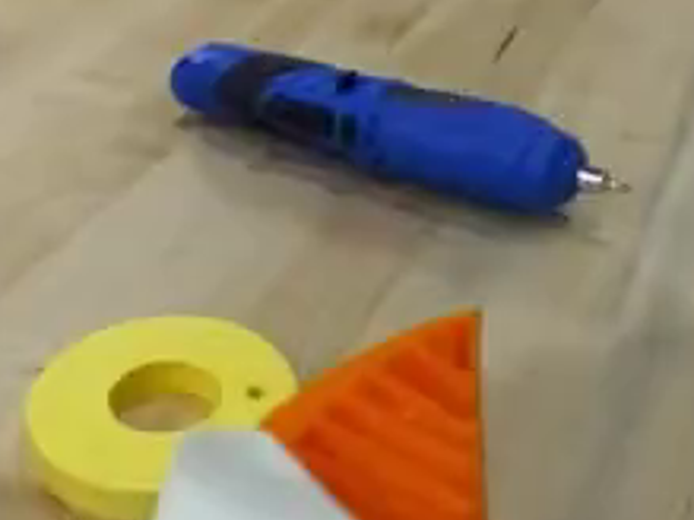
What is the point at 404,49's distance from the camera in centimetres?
67.7

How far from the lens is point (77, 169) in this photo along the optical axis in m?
0.555

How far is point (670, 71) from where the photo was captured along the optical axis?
26.26 inches

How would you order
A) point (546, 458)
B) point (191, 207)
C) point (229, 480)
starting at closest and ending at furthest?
1. point (229, 480)
2. point (546, 458)
3. point (191, 207)

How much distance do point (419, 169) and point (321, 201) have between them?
4.8 cm

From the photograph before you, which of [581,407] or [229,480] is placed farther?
[581,407]

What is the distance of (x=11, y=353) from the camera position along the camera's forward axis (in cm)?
44.3

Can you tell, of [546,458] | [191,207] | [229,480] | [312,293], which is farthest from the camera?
[191,207]

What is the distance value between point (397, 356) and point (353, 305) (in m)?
0.296

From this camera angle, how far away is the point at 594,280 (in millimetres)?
488

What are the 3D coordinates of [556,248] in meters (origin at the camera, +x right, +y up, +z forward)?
(0.094, 0.005, 0.508)

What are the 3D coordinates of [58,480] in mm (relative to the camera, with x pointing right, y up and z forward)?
(-90, -70, 378)

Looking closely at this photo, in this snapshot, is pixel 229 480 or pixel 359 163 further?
pixel 359 163

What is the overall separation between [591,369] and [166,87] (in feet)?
0.970

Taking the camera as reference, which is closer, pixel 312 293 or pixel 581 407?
pixel 581 407

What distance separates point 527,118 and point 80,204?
0.664 ft

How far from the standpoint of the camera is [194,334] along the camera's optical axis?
42.9 centimetres

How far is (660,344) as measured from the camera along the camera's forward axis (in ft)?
1.487

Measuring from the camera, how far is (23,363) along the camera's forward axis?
1.441 ft

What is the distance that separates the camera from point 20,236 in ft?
1.661

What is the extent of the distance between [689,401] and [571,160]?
131 millimetres

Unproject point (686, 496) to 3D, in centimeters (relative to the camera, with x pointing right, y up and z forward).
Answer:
(11.7, -8.1, 38.4)

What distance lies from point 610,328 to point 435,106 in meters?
0.135
